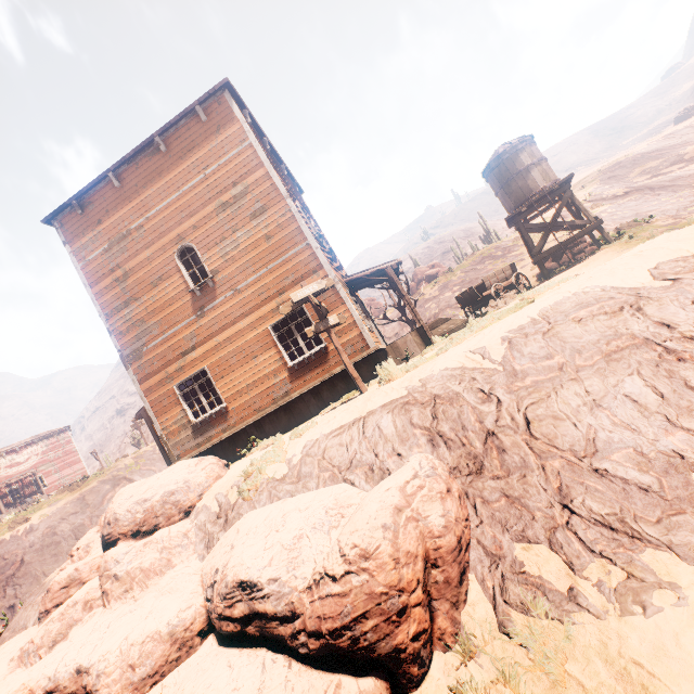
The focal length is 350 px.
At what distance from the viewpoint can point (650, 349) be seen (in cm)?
405

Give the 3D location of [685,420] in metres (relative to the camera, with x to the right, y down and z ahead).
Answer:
(3.42, 0.74, 3.50)

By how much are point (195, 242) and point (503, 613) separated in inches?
491

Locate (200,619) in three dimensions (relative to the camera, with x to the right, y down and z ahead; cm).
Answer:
(-201, 373, 474)

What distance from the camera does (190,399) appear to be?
477 inches

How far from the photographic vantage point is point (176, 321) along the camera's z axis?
473 inches

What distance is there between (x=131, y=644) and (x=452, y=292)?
95.6 feet

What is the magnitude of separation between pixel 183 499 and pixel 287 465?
8.41ft

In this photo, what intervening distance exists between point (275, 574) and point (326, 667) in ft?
3.19

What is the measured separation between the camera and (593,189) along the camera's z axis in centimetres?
4650

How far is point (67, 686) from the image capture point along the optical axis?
4.30m

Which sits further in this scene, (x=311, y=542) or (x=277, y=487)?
(x=277, y=487)

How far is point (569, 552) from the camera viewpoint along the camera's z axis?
132 inches

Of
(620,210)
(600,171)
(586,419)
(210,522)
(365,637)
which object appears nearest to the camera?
(365,637)

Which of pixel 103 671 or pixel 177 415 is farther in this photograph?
pixel 177 415

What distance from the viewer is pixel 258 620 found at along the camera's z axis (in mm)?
3852

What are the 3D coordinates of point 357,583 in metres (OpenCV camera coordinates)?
(0.10, 2.26, 3.31)

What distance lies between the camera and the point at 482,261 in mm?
32000

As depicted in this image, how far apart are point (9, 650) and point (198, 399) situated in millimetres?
9228

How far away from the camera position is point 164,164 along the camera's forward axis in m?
12.1

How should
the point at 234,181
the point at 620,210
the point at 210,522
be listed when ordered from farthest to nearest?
the point at 620,210
the point at 234,181
the point at 210,522

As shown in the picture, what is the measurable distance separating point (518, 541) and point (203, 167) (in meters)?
13.4

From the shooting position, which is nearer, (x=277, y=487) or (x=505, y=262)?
(x=277, y=487)
